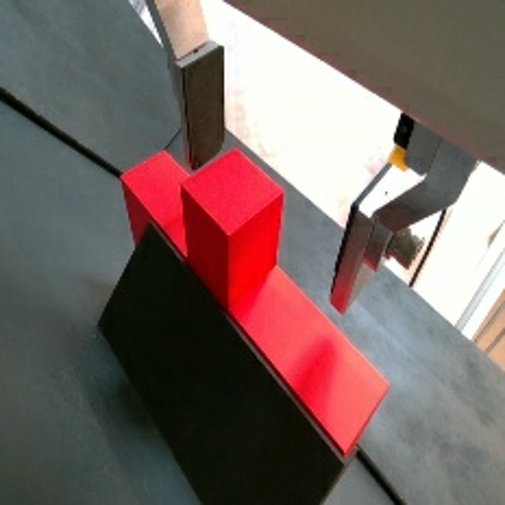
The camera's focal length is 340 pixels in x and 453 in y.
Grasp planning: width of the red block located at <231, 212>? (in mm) Roughly 48 mm.
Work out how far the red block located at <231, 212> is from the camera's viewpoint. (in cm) I'd say 12.8 cm.
